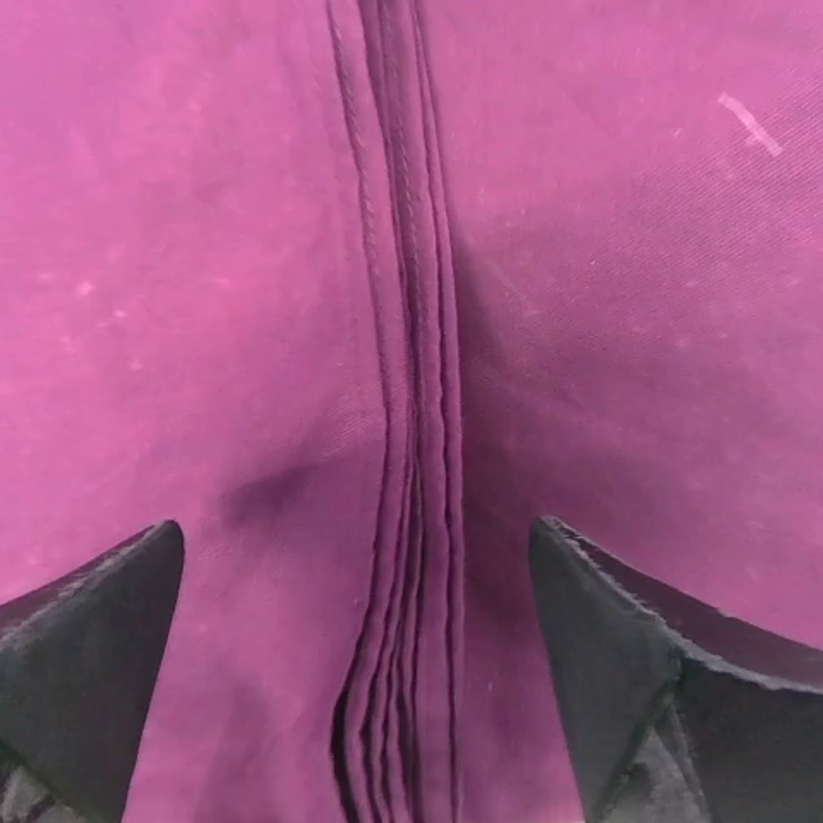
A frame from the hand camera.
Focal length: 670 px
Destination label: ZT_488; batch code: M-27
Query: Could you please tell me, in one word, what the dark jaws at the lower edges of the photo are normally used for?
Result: Gripping
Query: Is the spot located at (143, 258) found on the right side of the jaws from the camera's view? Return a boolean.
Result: false
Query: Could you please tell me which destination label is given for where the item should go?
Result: The destination label is ZT_488.
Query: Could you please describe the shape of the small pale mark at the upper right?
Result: A short, thin strip
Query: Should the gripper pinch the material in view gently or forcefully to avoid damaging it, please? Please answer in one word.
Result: Gently
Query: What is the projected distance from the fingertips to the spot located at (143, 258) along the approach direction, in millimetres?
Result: approx. 64 millimeters
